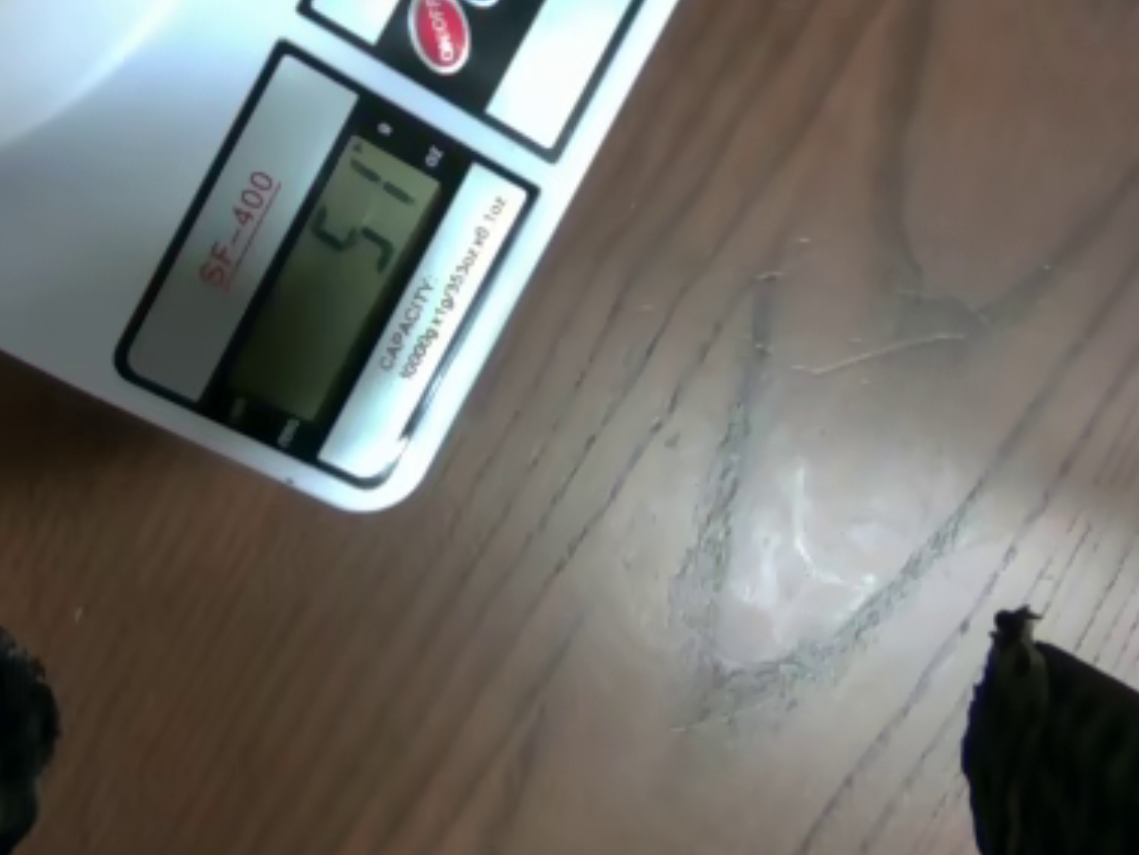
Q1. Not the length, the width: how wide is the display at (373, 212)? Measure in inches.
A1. Somewhere near 0.8in.

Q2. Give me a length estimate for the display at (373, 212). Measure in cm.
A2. Estimated 5.1cm.

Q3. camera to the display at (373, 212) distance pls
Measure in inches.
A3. It's about 7.3in away.

